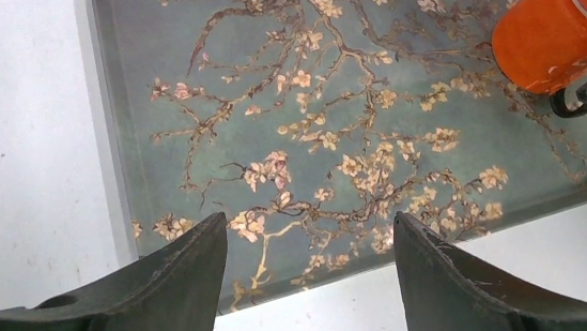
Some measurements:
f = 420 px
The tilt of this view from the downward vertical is 17 deg.
